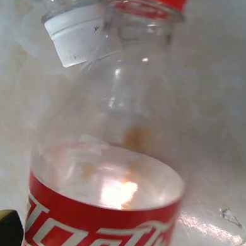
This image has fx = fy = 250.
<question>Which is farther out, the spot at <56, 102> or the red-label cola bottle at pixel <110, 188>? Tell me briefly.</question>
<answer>The spot at <56, 102>, I'd say.</answer>
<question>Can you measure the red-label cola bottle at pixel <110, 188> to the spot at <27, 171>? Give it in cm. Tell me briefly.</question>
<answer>About 9.5 cm apart.</answer>
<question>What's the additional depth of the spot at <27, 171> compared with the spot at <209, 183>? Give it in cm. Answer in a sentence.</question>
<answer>That's about 4.0 cm.</answer>
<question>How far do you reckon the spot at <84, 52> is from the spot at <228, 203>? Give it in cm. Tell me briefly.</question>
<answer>9.9 cm</answer>
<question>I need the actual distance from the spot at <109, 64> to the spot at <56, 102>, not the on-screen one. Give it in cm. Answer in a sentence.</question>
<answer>It comes to 3.9 cm.</answer>
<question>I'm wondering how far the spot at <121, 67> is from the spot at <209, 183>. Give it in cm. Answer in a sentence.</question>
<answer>It comes to 7.4 cm.</answer>
